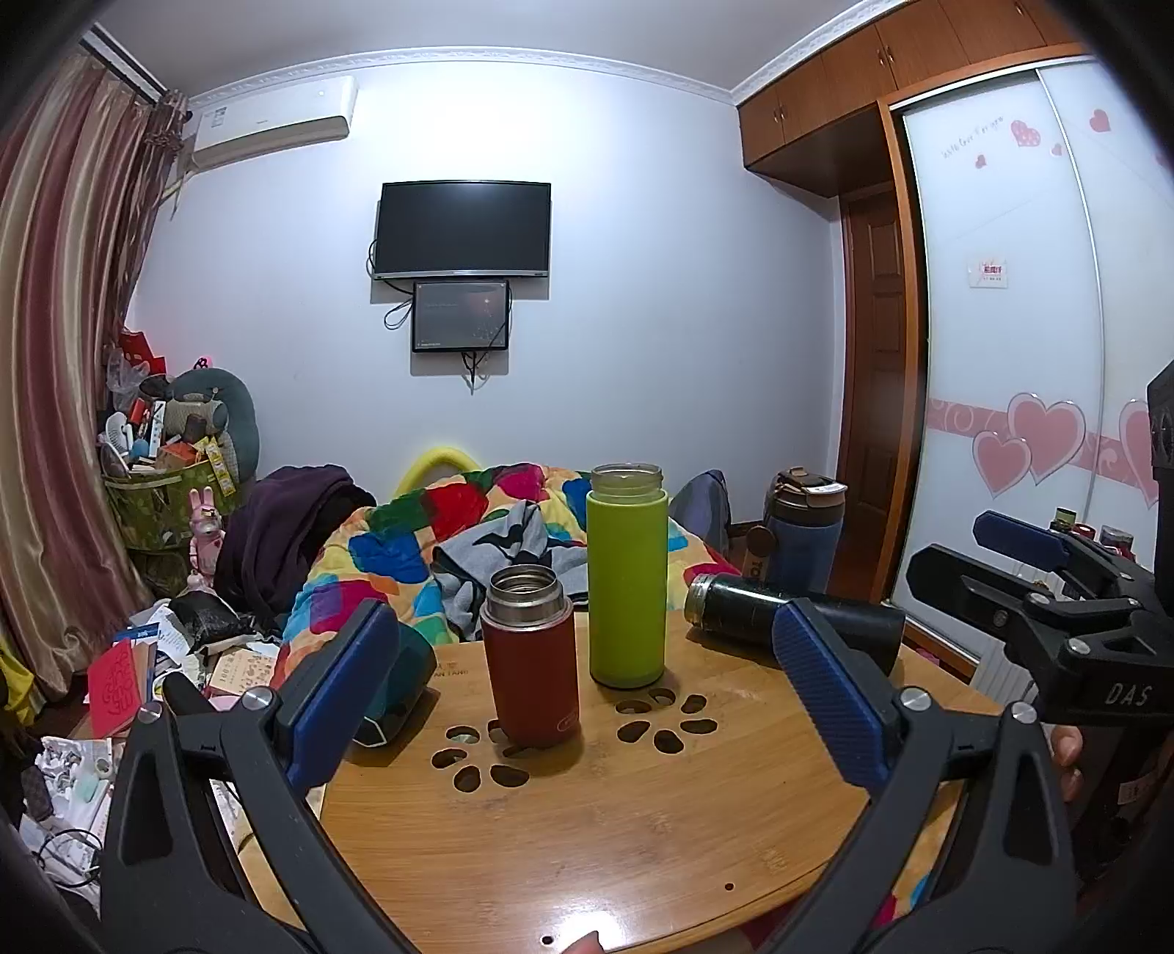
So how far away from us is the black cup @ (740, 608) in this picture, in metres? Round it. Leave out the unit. 0.38
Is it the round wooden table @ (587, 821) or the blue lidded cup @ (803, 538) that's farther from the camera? blue lidded cup
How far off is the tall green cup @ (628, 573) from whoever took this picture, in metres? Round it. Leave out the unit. 0.33
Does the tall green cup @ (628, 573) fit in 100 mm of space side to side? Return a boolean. true
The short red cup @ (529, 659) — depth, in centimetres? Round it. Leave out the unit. 26
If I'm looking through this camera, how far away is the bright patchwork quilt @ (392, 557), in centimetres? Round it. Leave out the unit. 83
